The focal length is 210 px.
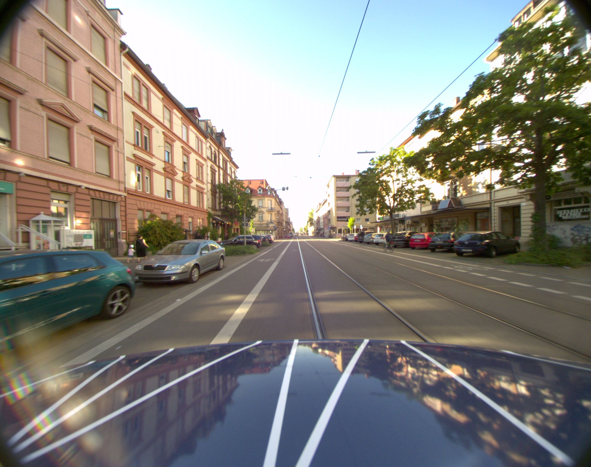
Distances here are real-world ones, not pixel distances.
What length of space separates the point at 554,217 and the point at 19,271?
24707mm

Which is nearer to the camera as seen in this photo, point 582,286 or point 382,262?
point 582,286

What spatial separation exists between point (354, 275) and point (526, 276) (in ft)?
20.9

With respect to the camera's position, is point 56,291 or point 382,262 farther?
point 382,262

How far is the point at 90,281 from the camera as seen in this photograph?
3.73 metres

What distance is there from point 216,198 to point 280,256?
70.3ft

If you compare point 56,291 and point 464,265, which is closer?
point 56,291

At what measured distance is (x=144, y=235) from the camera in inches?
624

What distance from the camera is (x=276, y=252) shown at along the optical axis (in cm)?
1897

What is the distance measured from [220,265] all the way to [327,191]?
2861 inches

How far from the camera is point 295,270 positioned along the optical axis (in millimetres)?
9468

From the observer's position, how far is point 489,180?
18758 millimetres

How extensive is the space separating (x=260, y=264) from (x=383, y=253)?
999cm

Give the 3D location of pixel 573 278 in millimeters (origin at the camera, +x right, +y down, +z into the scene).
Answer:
(9287, 1431, 6974)

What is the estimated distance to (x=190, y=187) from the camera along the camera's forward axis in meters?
24.4

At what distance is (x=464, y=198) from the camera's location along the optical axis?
2156 cm

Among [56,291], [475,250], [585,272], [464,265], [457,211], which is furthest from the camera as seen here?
[457,211]

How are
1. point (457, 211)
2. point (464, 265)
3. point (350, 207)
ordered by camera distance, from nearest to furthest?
point (464, 265) < point (457, 211) < point (350, 207)

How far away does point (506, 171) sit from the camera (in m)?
11.4

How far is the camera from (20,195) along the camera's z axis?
935 cm

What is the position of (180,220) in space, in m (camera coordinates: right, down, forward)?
(-12.73, -1.70, 22.77)

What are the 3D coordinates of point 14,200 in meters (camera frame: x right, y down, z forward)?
(-12.49, -1.55, 9.17)

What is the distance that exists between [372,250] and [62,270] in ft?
64.5
